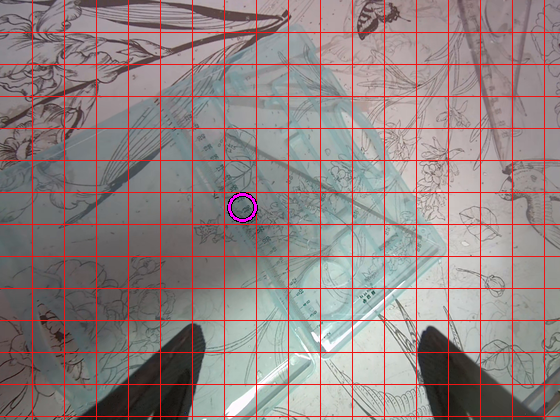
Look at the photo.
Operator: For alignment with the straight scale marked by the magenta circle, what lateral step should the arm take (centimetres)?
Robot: 6.3 cm left.
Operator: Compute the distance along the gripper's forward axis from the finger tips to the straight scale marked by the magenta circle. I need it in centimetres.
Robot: 12.3 cm.
